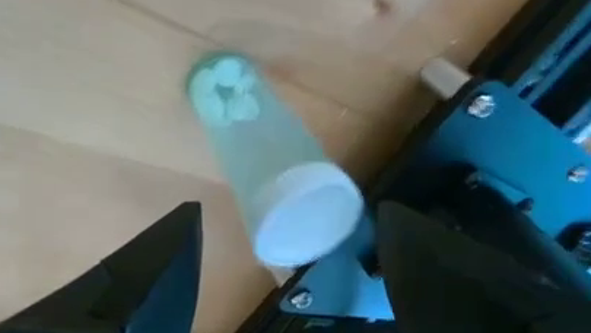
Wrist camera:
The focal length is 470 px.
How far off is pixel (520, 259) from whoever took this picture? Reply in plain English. Looks like 173 millimetres.
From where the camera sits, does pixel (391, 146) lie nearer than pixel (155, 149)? No
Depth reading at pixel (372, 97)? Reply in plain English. The depth is 182 millimetres.
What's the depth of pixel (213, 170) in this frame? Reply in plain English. It's roughly 171 millimetres from the lens.
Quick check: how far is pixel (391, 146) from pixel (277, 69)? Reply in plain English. Close to 75 millimetres.
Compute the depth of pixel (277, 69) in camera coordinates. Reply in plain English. About 154 millimetres.
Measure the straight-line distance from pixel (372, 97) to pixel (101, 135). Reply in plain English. Just about 100 millimetres.
